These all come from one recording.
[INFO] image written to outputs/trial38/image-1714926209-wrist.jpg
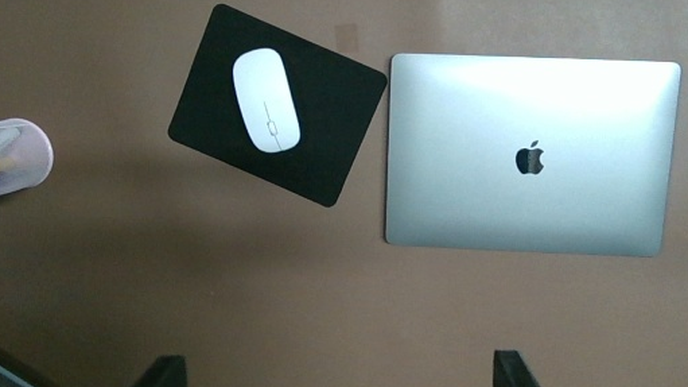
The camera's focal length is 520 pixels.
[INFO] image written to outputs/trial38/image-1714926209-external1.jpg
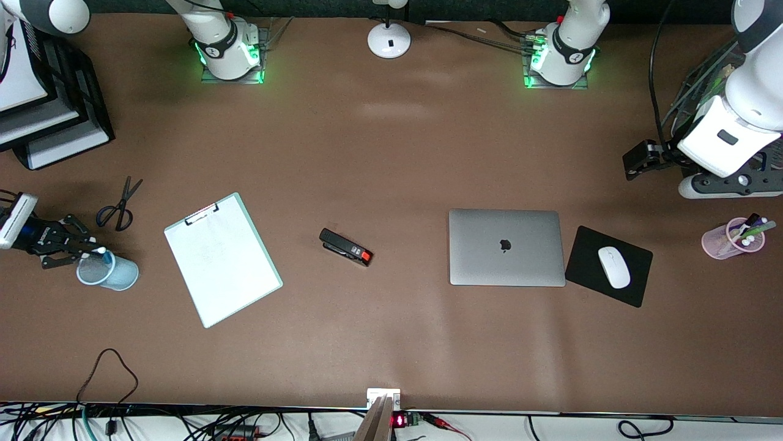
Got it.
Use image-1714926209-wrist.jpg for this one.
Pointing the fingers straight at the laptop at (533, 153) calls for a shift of 0.179 meters to the right and 0.041 meters up.
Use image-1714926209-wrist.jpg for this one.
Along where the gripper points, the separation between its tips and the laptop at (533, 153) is 0.402 meters.
